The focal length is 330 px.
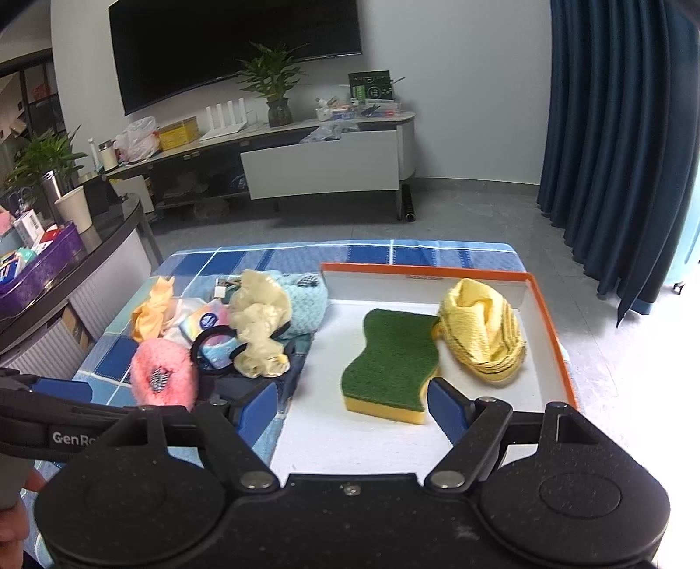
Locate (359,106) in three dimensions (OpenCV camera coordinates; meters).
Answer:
(0.032, -0.855, 1.202)

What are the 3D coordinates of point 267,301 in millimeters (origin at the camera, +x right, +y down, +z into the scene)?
(-73, -5, 280)

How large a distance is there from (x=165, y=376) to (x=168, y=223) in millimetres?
1777

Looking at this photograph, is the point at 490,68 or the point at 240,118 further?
the point at 240,118

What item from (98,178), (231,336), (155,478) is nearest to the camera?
(155,478)

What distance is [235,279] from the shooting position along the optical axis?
421mm

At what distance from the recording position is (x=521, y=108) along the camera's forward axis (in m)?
1.23

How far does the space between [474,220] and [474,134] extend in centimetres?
47.5

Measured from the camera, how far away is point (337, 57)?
119.2 centimetres

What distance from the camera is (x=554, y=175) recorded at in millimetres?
1204

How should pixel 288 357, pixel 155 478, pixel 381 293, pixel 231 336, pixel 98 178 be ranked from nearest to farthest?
pixel 155 478, pixel 288 357, pixel 231 336, pixel 381 293, pixel 98 178

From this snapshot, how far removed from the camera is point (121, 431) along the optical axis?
2.66 inches

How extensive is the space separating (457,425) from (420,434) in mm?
156

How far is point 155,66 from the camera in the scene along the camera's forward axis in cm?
114.5

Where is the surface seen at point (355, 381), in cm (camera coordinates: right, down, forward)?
(0.2, 5.8, 25.5)

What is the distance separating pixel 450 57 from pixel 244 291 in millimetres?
1527

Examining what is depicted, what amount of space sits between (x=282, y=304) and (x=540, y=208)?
1.60 m

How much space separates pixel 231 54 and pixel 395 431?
167.7 cm

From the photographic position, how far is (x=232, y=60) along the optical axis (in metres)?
1.15

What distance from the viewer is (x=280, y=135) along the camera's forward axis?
1.18 meters

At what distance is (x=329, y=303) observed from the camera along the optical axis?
1.224ft

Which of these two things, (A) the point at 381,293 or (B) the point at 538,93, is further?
(B) the point at 538,93

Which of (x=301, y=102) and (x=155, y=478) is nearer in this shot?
(x=155, y=478)
